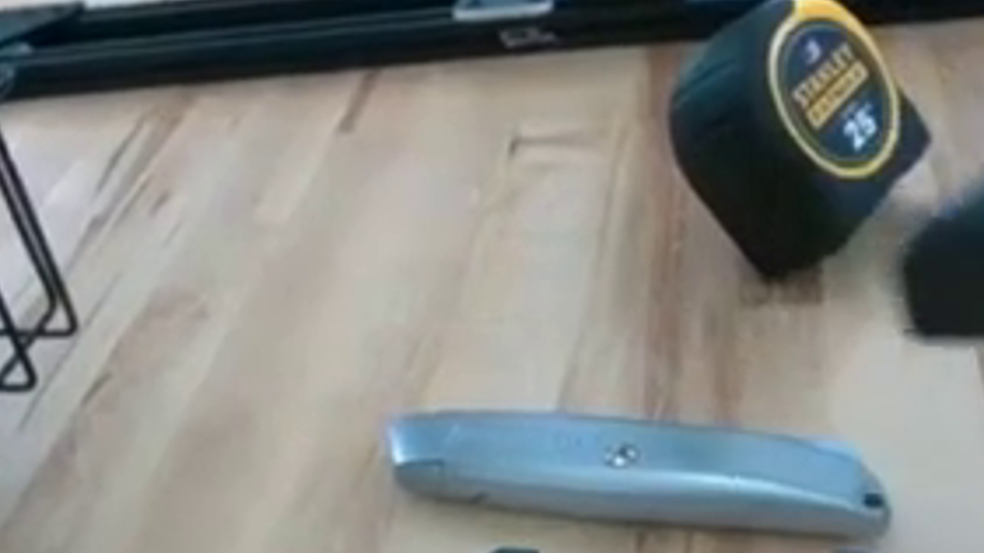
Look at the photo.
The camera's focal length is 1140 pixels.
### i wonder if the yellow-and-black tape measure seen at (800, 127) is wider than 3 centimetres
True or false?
True.

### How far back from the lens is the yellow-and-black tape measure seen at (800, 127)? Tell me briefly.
It's roughly 36.6 centimetres from the lens.

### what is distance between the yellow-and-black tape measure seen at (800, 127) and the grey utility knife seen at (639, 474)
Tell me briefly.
Best guess: 13.2 centimetres.

